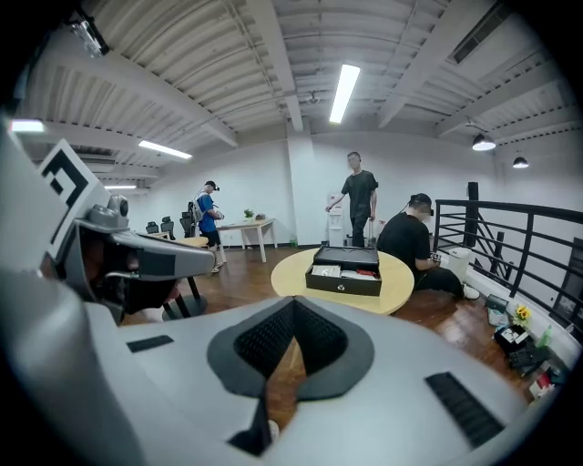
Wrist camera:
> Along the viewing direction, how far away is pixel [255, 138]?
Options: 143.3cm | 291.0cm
291.0cm
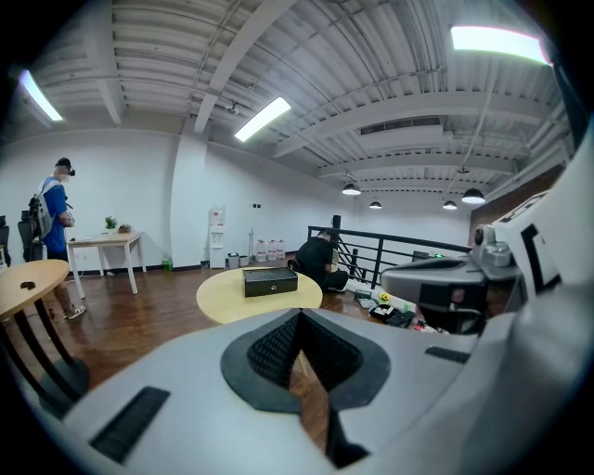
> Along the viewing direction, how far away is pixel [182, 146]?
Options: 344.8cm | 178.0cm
178.0cm
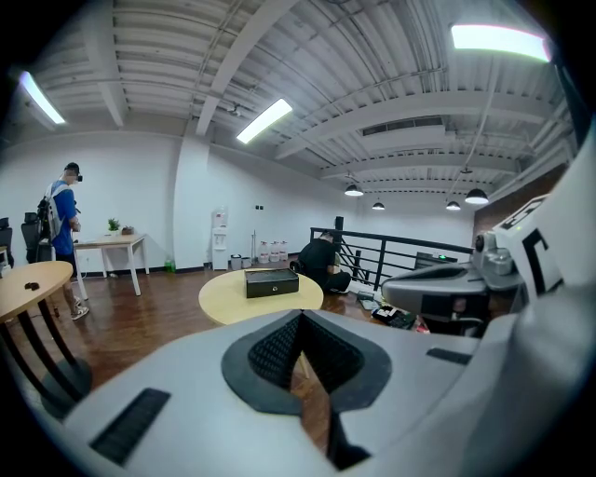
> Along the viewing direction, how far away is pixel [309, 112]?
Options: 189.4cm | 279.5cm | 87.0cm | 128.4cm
189.4cm
